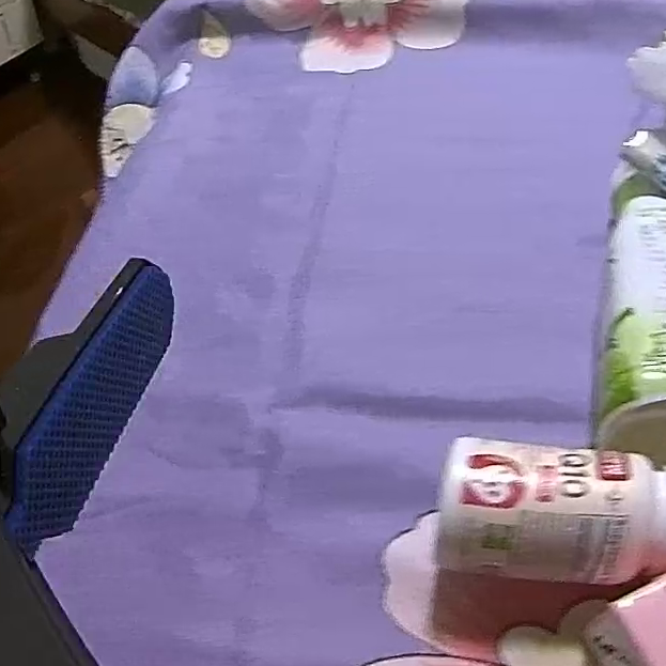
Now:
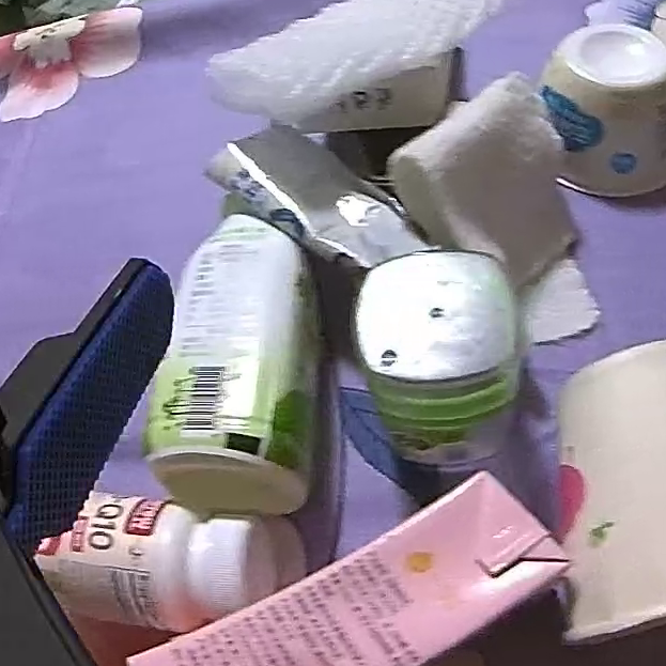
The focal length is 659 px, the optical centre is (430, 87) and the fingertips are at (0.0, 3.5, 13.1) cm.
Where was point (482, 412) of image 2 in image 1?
out of view
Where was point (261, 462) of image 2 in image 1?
out of view
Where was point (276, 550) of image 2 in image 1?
out of view
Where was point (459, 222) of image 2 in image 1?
out of view
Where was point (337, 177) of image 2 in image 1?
out of view
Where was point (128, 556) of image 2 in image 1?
[606, 502]
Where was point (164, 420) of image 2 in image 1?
[646, 369]
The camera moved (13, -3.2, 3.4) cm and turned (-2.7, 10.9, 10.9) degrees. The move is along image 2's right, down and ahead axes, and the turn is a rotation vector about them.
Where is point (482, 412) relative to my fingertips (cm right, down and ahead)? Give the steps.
Match in image 1: out of view, so can't triangulate
Depth by eye ≈ 17.9 cm
Right of the camera ≈ 1.6 cm
Down from the camera ≈ 9.7 cm
From the fingertips = (right, down, depth) - fingertips = (1.6, 9.7, 17.9) - (0.0, 3.5, 13.1) = (1.6, 6.2, 4.8) cm
If I closed now, would that point be between the fingertips? no
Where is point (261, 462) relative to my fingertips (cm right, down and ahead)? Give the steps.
Match in image 1: out of view, so can't triangulate
Depth by eye ≈ 16.4 cm
Right of the camera ≈ -4.9 cm
Down from the camera ≈ 10.8 cm
From the fingertips = (right, down, depth) - fingertips = (-4.9, 10.8, 16.4) - (0.0, 3.5, 13.1) = (-4.9, 7.3, 3.3) cm
If I closed now, would that point be between the fingertips? no
